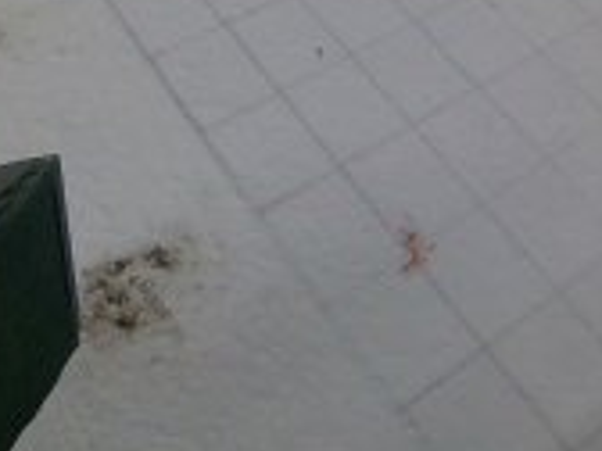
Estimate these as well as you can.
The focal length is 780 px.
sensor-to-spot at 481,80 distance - 17.6 centimeters
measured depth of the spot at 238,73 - 17.6 centimeters
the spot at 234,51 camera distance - 17.9 centimeters
